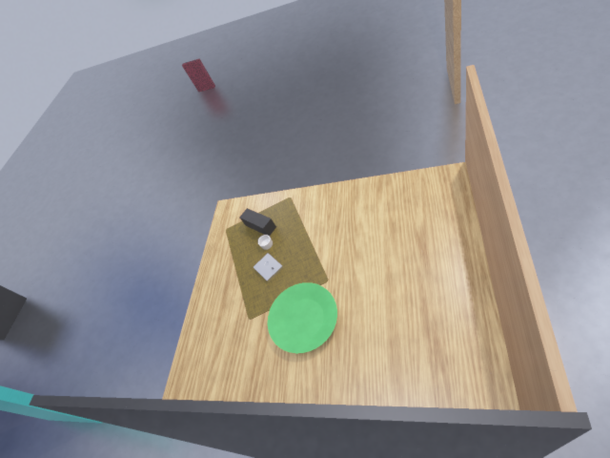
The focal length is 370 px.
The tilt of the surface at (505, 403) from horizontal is 0°.
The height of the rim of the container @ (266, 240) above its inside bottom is 2 centimeters.
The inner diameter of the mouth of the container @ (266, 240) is 4 centimeters.
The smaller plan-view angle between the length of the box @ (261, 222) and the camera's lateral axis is 36°.
